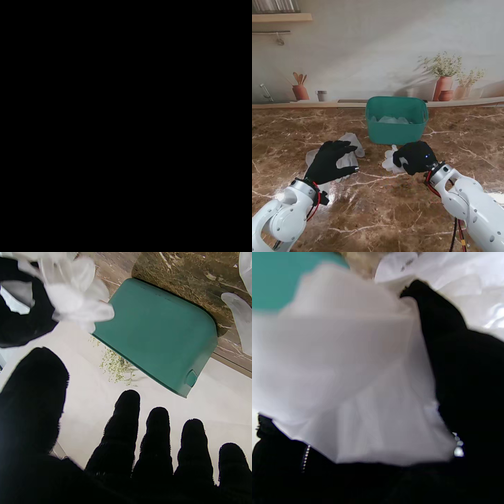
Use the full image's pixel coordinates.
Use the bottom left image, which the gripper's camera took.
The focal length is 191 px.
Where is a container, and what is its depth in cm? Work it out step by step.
Location: (155, 332)
Edge pixels: (136, 367), (179, 297)
Span in pixels = √((179 - 136)² + (367 - 297)²) = 82 px
Real span ≈ 14.6 cm
Depth = focal length × real span / span in pixels = 191 × 14.6 / 82 = 34.0 cm
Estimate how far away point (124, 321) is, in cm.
36.7
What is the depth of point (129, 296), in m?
0.377
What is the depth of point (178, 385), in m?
0.339
